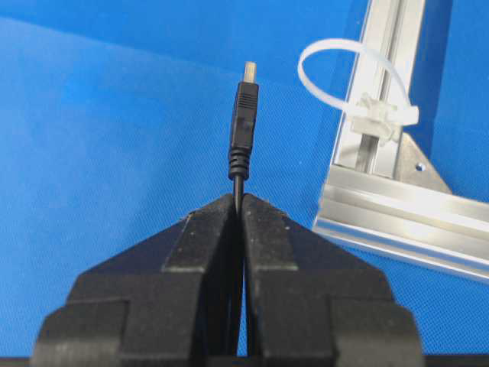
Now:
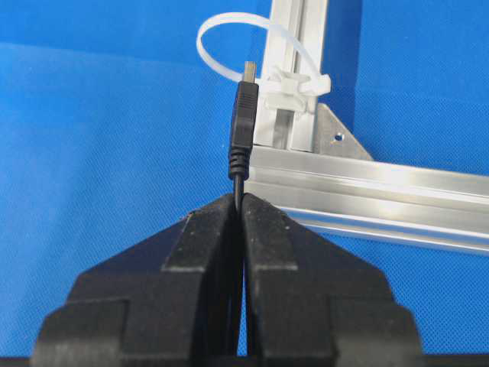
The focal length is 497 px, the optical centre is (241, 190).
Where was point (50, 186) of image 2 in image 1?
[133, 180]
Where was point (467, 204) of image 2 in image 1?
out of view
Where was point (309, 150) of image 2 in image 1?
[390, 176]
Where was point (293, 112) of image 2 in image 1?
[377, 138]
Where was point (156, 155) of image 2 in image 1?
hidden
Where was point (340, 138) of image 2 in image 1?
[420, 168]
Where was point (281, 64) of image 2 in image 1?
[370, 91]
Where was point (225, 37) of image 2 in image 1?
[312, 58]
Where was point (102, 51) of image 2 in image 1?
[193, 58]
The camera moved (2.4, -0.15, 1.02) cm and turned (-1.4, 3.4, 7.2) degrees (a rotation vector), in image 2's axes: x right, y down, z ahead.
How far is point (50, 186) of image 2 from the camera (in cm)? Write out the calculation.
In image 1: (133, 180)
Lens distortion: small
With the camera's turn undone = (133, 180) rotated by (1.4, -3.4, -7.2) degrees = (101, 183)
Disparity in x = 101 - 50 = 51 px
Pixels from centre = 101 - 241 = -140 px
Depth = (focal length · move right - pixels from centre · move ahead) / disparity = (497 · 2.4 - (-140) · 1.02) / 51 = (1192.8 - (-142.8)) / 51 = 1335.6 / 51 = 26.2 cm
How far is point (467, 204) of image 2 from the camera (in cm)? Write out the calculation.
In image 1: out of view, so can't triangulate
Depth by eye ≈ 22.7 cm
